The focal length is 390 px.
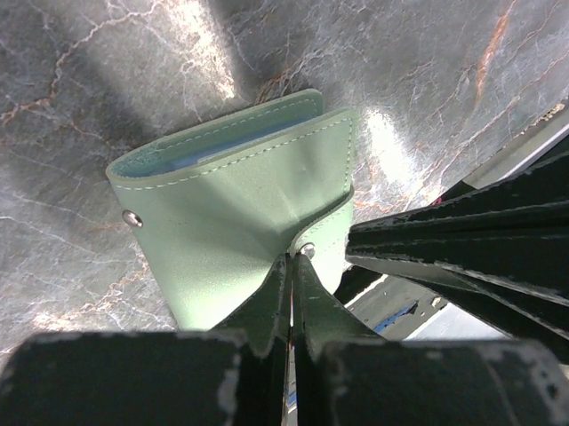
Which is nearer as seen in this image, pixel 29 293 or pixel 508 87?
pixel 29 293

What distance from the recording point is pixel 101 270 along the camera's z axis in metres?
0.134

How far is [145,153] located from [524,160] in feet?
0.769

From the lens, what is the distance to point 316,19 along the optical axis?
0.119 metres

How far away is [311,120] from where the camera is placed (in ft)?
0.402

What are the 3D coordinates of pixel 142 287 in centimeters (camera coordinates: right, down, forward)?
(-5.4, 2.8, 14.7)

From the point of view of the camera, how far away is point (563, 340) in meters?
0.113

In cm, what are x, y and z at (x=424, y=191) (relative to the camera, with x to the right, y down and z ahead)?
(7.7, -1.2, 20.9)

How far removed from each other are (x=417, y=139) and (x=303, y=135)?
0.265 feet

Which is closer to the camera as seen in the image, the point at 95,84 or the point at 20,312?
the point at 95,84

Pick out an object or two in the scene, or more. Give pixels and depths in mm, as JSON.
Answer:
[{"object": "card holder", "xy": [235, 205], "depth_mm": 122}, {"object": "snap button", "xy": [307, 250], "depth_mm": 147}]

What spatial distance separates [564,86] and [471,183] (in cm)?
7.7

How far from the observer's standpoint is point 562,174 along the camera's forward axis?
0.270ft

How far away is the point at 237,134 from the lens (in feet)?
0.408

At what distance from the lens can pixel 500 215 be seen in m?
0.090

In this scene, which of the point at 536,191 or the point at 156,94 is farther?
the point at 156,94

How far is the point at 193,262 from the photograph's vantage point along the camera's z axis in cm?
13.0
